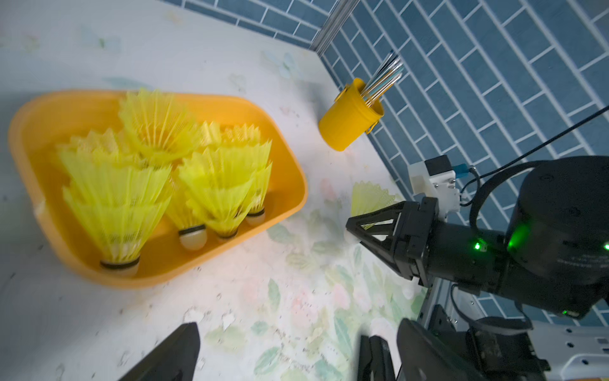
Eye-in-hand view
### What left/right and up/down correction puts the shuttlecock at (x=161, y=129) dead ahead of the jaws?
left: 13.5 centimeters / up: 5.4 centimeters

### What depth would a depth sensor at the camera report for the shuttlecock at (x=161, y=129)?
~21.2 centimeters

